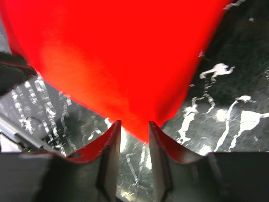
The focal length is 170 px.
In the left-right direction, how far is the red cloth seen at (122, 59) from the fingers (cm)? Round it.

Taken left-right from the claw, the red cloth seen at (122, 59) is located 1 centimetre left.

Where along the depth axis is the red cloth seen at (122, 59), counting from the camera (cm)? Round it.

Looking through the camera, the red cloth seen at (122, 59) is about 16 centimetres away.

